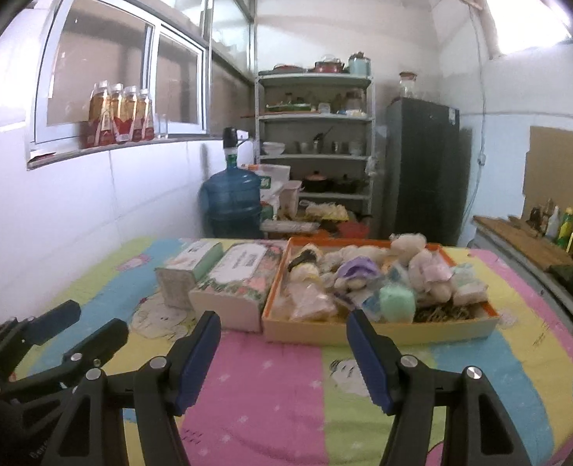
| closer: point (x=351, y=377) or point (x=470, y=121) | point (x=351, y=377) |
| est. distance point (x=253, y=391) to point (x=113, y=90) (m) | 0.743 |
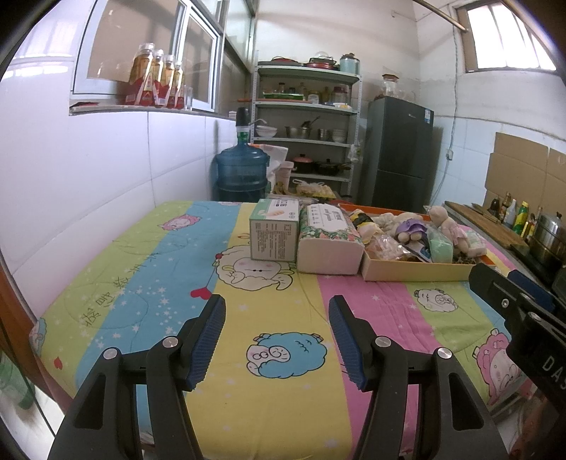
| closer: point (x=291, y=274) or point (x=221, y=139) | point (x=291, y=274) |
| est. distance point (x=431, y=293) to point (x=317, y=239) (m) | 0.188 |
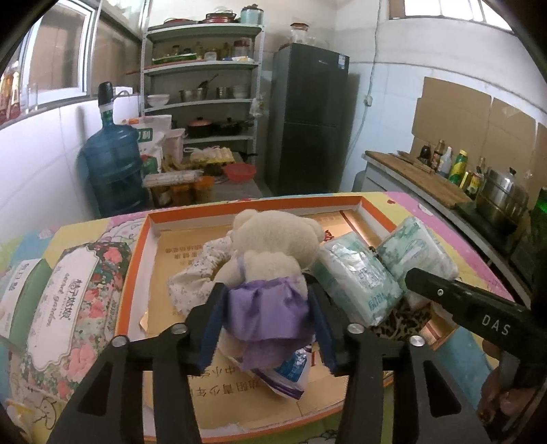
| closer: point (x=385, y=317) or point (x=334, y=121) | point (x=385, y=317) |
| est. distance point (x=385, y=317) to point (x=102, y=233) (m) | 0.346 |
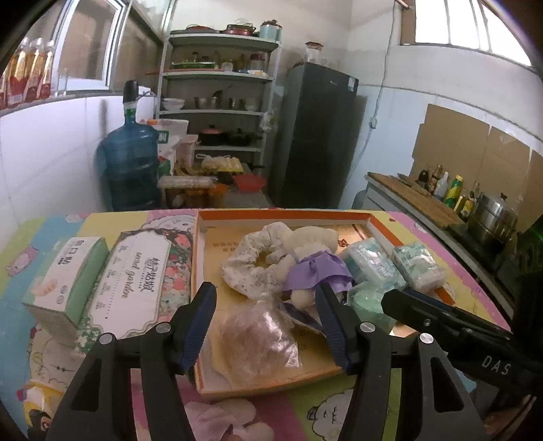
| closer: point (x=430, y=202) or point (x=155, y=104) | point (x=430, y=202) |
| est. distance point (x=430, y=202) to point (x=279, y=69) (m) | 1.832 |
